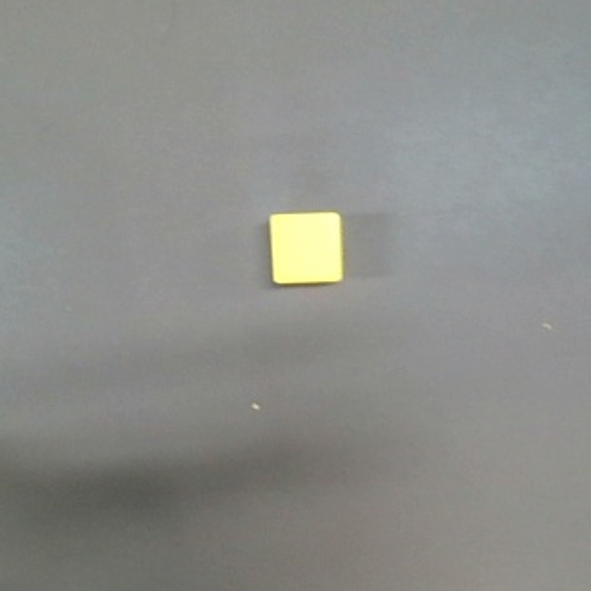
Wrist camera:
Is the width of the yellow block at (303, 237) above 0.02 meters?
yes
